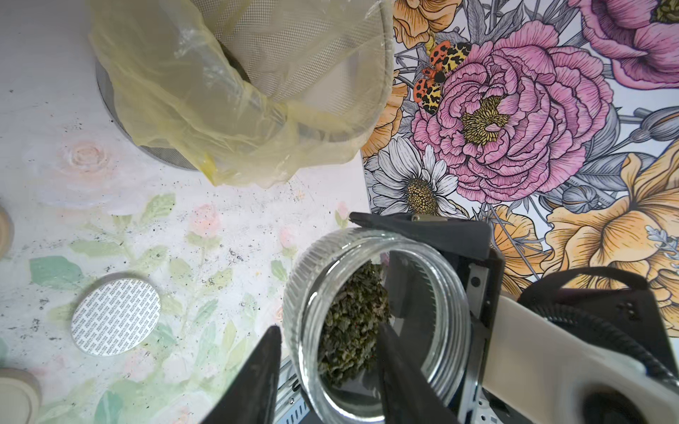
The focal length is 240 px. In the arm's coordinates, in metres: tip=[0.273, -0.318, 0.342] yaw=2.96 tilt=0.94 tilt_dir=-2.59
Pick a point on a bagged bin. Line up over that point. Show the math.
Bagged bin: at (312, 52)
Going straight down, the gripper lands at: (159, 263)
Gap right in the picture ≈ 0.127 m
Gap up in the picture ≈ 0.269 m
Picture right, in the arm's axes = (cos(yaw), sin(yaw)) = (cos(2.96), sin(2.96)) = (-0.984, 0.181)
Picture up, in the arm's axes = (-sin(yaw), cos(yaw)) = (-0.181, -0.984)
Move = gap right × picture right + gap up × picture up = 0.127 × (-0.984, 0.181) + 0.269 × (-0.181, -0.984) = (-0.174, -0.242) m
Target = tip + move = (0.273, -0.318) + (-0.174, -0.242) = (0.099, -0.560) m
Distance to move = √((-0.174)² + (-0.242)²) = 0.298 m
Already lined up (within 0.02 m)? 0.298 ≥ 0.02, so no
